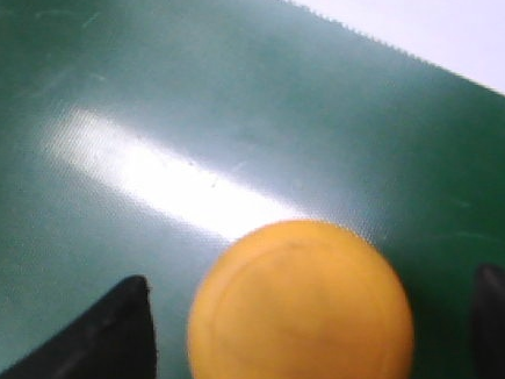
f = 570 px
The button seen at (301,331) is located 1.2 centimeters from the end effector's fingertips.
